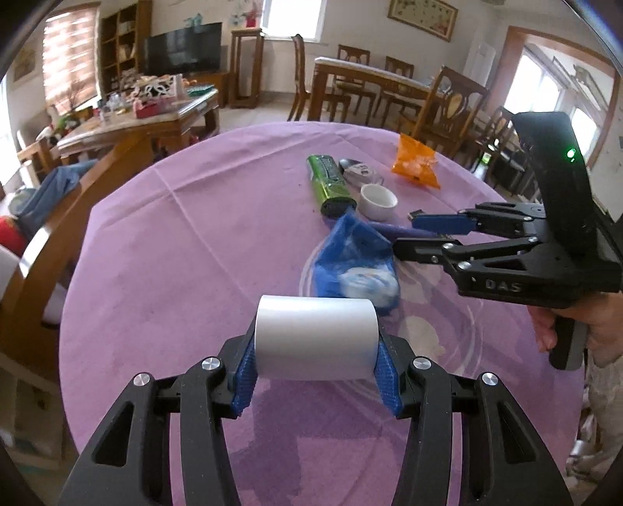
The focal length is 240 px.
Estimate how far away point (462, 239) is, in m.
0.22
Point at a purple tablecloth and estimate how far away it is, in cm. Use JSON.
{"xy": [187, 249], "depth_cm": 16.7}
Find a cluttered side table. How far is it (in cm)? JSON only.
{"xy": [144, 117], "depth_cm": 107.9}
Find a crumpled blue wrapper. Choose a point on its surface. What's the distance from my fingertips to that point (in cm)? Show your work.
Where the fingertips would meet: pixel (311, 323), depth ≈ 13.1 cm
Crumpled blue wrapper: pixel (351, 257), depth ≈ 15.8 cm
Ahead = object depth - fingertip depth = 15.8 - 13.1 = 2.7 cm
Right of the fingertips ≈ 2.6 cm
Down from the fingertips ≈ -3.7 cm
Straight-line distance = √(ahead² + right² + down²) = √(2.7² + 2.6² + (-3.7)²) = 5.3 cm
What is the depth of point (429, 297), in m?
0.17
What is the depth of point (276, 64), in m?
2.30
